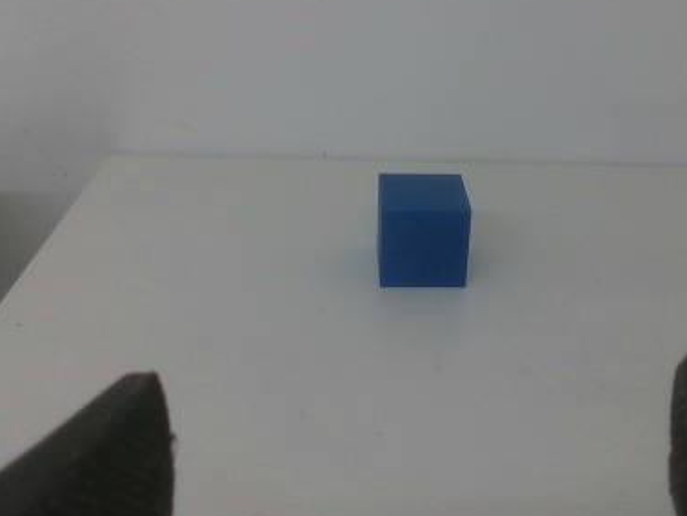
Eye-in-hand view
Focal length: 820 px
Q1. the blue cube seen at (424, 228) how wide
Tell me briefly.
A1. Best guess: 0.052 metres.

Q2. Could you estimate how far the blue cube seen at (424, 228) is from the camera? Answer in a sentence.
A2. It's roughly 0.469 metres from the lens.

